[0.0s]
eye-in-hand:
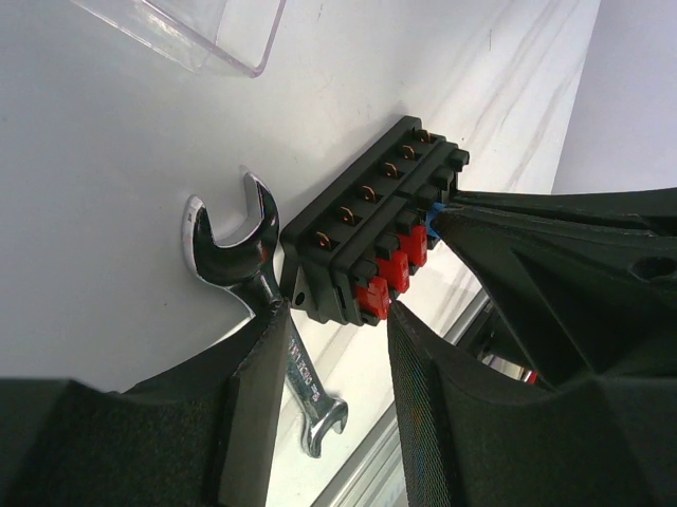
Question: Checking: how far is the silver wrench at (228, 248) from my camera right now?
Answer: Its depth is about 12.6 cm.

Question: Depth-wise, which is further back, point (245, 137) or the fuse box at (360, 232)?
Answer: The farther one is the fuse box at (360, 232).

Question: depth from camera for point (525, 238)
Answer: That's 13.9 cm.

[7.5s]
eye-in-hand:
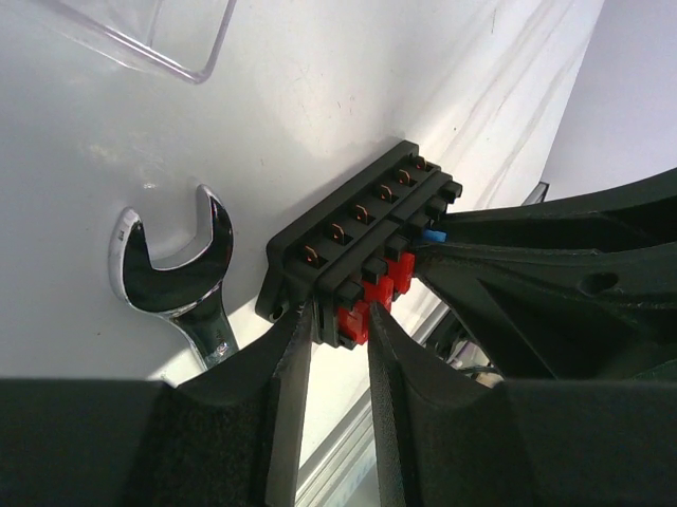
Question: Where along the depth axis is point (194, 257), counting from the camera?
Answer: It's 11.2 cm away.

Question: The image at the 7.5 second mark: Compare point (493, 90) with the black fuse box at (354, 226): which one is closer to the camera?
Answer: The nearer one is the black fuse box at (354, 226).

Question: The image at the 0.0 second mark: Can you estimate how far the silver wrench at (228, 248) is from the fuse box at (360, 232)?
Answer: The distance is about 5.1 cm.

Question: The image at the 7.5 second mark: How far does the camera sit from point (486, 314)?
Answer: Its depth is about 16.1 cm.

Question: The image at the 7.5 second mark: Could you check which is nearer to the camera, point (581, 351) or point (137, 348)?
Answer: Point (137, 348), by the look of it.

